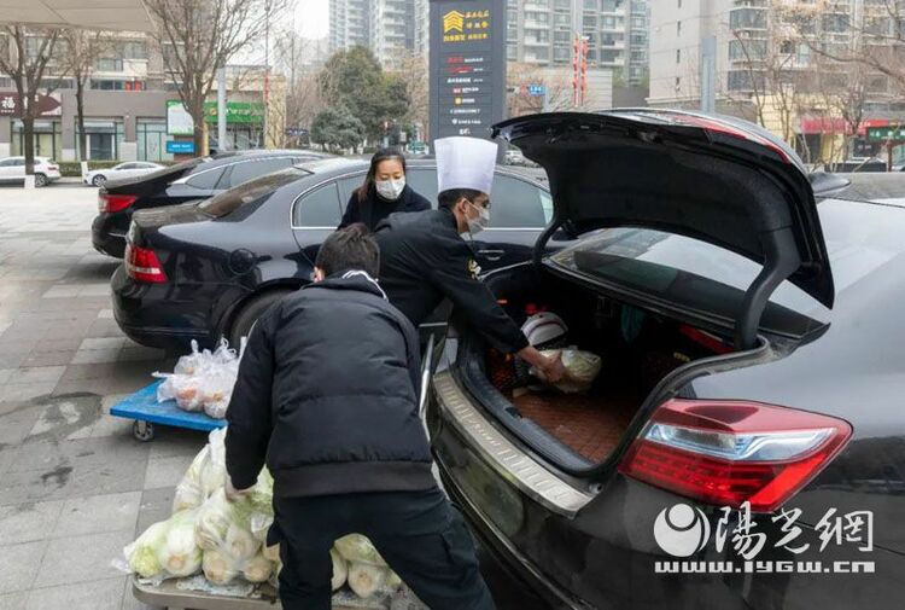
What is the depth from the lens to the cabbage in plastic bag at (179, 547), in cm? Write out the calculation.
Edge pixels: (178, 512), (185, 577)
Actual size across the line of sight ≈ 22.6 cm
Size in pixels = √((185 - 178)² + (577 - 512)²) = 65 px
Focal length ≈ 880 px
Depth = focal length × actual size / size in pixels = 880 × 22.6 / 65 = 306.0 cm
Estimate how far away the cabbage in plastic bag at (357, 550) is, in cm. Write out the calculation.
Edge pixels: (334, 542), (386, 566)
Actual size across the line of sight ≈ 19.1 cm
Size in pixels = √((386 - 334)² + (566 - 542)²) = 57 px
Depth = focal length × actual size / size in pixels = 880 × 19.1 / 57 = 294.9 cm
